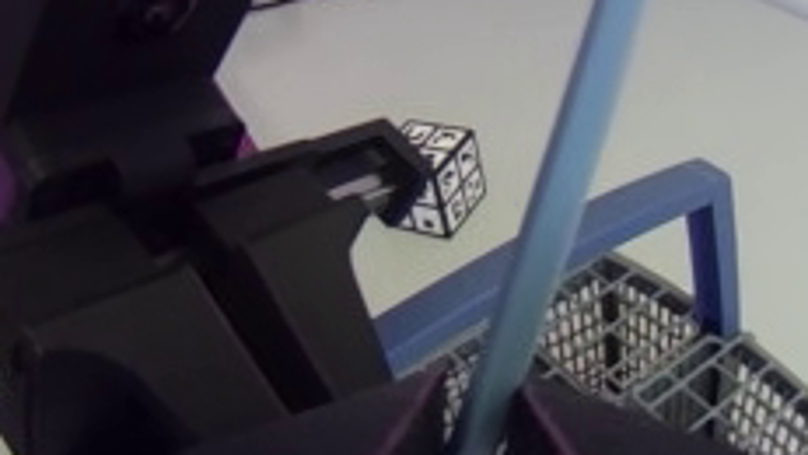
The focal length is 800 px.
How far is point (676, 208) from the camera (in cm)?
26.0
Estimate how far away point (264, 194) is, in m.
0.149
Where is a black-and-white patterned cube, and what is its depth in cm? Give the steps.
Location: (459, 169)
Edge pixels: (441, 236), (445, 128)
Apparent size = √((445 - 441)² + (236 - 128)²) = 108 px
True size ≈ 8.0 cm
Depth = focal length · true size / apparent size = 800 · 8.0 / 108 = 59.3 cm
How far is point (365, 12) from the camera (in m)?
0.970
